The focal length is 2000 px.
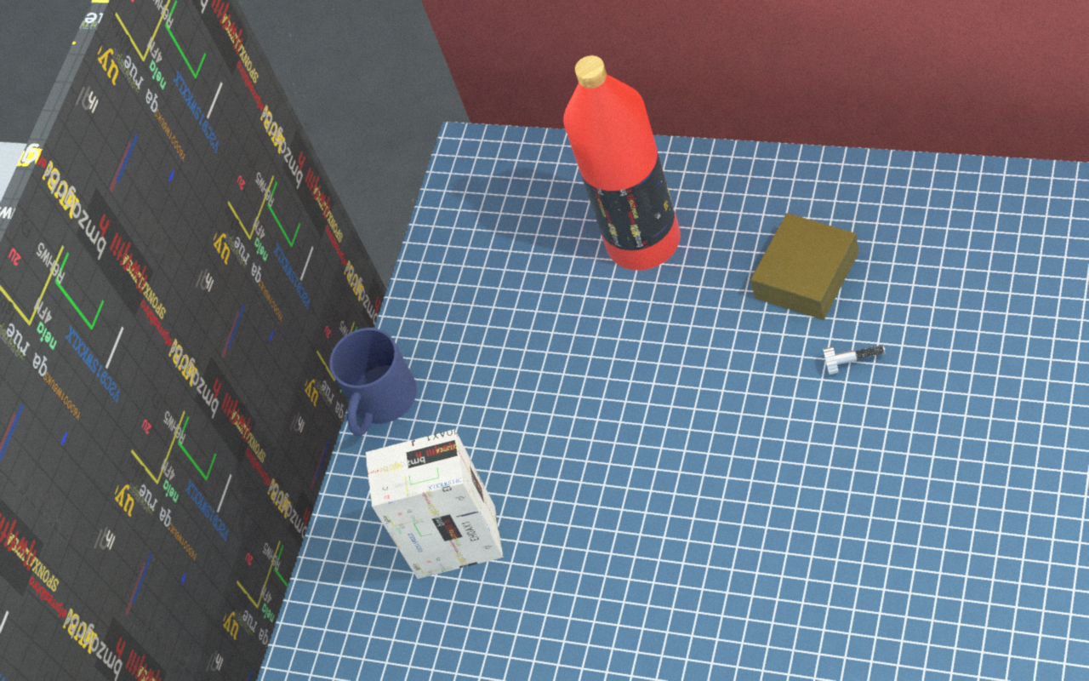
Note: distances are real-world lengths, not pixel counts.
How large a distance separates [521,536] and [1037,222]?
0.668m

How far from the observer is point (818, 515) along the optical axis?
2081 mm

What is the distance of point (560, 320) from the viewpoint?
2.284 meters

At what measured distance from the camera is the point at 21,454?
6.691ft

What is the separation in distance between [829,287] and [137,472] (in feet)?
2.639

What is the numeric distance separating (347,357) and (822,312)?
53.3cm

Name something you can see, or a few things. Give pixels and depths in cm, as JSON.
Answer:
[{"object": "mug", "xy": [372, 378], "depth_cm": 229.3}, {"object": "box", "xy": [434, 504], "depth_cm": 202.2}]

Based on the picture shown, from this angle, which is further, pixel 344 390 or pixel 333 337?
pixel 333 337

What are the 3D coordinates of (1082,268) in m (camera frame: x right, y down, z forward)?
(0.583, -0.078, 2.169)

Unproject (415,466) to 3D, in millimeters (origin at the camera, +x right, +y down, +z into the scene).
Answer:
(-130, 127, 2019)

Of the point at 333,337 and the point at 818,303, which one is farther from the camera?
the point at 333,337

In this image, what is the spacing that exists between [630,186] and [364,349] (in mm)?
360

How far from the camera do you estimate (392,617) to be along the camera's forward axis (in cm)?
212.8

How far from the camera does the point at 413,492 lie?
2003 mm

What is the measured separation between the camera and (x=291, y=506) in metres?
2.666

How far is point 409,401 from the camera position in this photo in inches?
88.94

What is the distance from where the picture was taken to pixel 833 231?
2.218 metres

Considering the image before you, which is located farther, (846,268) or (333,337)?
(333,337)
